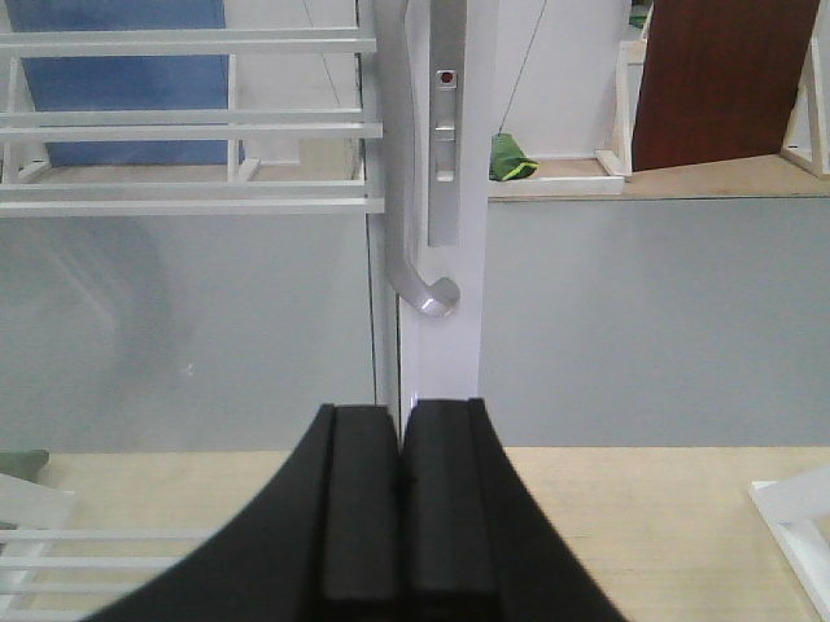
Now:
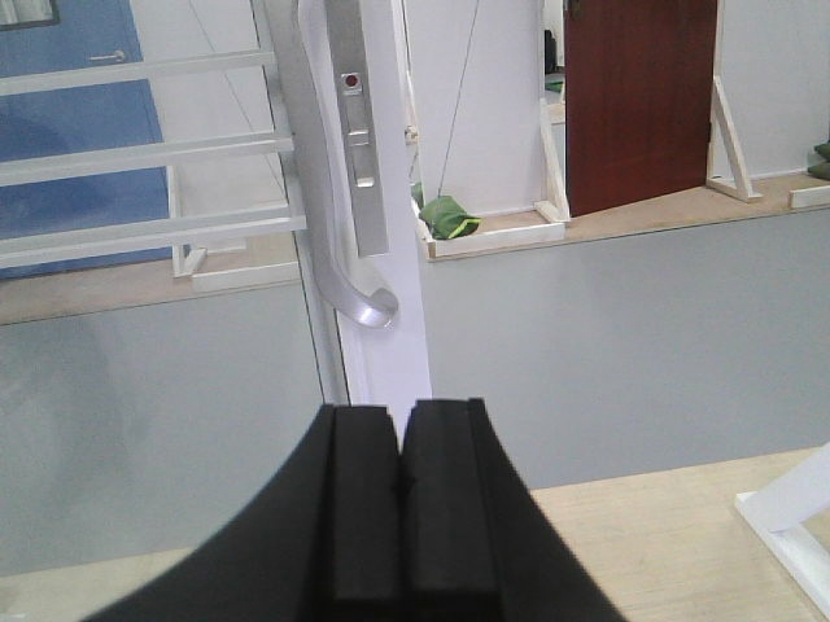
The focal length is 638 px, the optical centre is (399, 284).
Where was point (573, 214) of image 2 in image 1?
[635, 168]
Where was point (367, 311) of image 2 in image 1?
[429, 301]
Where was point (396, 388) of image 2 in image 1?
[444, 366]
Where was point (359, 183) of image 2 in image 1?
[439, 176]
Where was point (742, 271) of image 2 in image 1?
[801, 252]
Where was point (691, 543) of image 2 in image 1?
[699, 521]
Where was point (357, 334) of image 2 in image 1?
[415, 317]
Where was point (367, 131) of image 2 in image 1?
[454, 128]
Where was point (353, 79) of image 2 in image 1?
[449, 76]
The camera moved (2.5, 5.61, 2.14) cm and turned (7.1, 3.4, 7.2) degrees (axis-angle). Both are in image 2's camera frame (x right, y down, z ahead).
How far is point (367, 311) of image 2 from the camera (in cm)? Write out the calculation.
Match in image 1: (429, 301)
Lens distortion: small
Corrected for the turn = (429, 301) rotated by (-7.1, -3.4, -7.2) degrees = (398, 379)
Shift in y = 379 - 311 = 68 px
Pixels from centre = 379 - 284 = 95 px
Depth = (focal length × move down - pixels from centre × move ahead) / shift = (638 × 5.61 - 95 × 2.14) / 68 = (3579.18 - 203.3) / 68 = 3375.88 / 68 = 49.6 cm
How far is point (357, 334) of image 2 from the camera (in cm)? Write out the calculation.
Match in image 1: (415, 317)
Lens distortion: small
Corrected for the turn = (415, 317) rotated by (-7.1, -3.4, -7.2) degrees = (386, 397)
Shift in y = 397 - 334 = 63 px
Pixels from centre = 397 - 284 = 113 px
Depth = (focal length × move down - pixels from centre × move ahead) / shift = (638 × 5.61 - 113 × 2.14) / 63 = (3579.18 - 241.82) / 63 = 3337.36 / 63 = 53.0 cm
